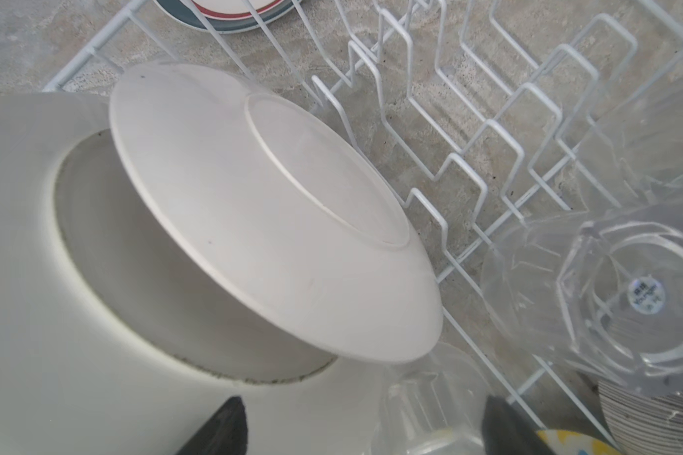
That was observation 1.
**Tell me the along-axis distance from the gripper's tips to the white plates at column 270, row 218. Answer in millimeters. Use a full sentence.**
The gripper's remaining advance to be level with the white plates at column 270, row 218 is 37 mm.

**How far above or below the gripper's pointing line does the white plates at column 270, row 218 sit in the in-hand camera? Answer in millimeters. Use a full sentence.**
To bring the jaws onto the white plates at column 270, row 218 vertically in the wrist view, the gripper should travel 41 mm up.

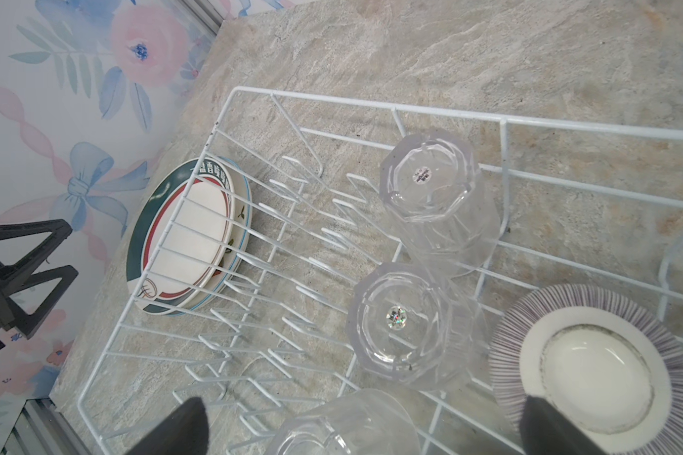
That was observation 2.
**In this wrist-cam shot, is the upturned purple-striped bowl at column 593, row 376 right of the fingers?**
yep

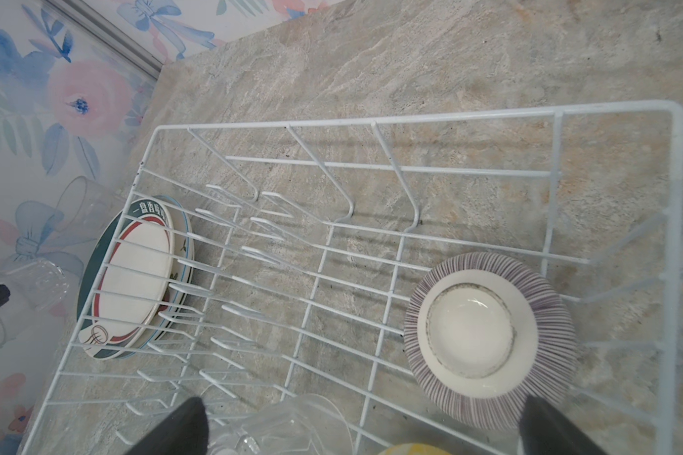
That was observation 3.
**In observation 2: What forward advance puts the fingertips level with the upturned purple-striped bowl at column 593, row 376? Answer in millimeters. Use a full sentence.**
For the fingertips to be even with the upturned purple-striped bowl at column 593, row 376, the arm must advance 56 mm.

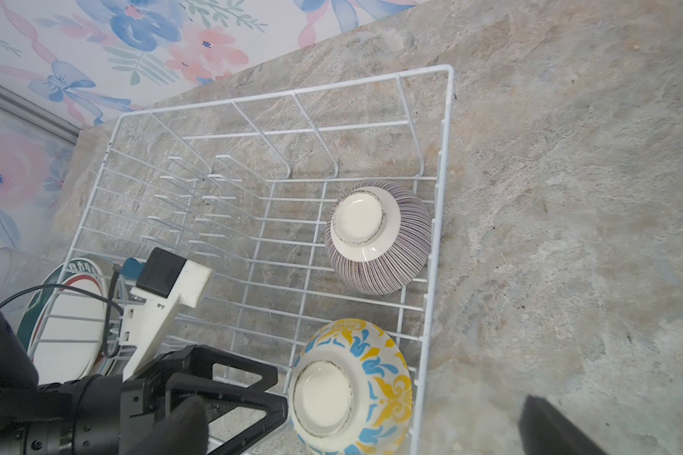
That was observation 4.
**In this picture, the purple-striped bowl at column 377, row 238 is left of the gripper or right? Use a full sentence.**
Compared with the jaws, the purple-striped bowl at column 377, row 238 is off to the right.

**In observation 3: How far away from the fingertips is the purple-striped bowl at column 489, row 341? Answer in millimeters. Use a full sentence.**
From the fingertips, the distance to the purple-striped bowl at column 489, row 341 comes to 112 mm.

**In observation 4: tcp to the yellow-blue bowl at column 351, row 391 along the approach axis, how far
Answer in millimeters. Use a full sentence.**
Looking down the gripper's axis, the fingertips are behind the yellow-blue bowl at column 351, row 391 by 115 mm.

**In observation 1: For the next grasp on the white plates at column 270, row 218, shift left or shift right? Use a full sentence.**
The lateral correction needed for the white plates at column 270, row 218 is to the left.

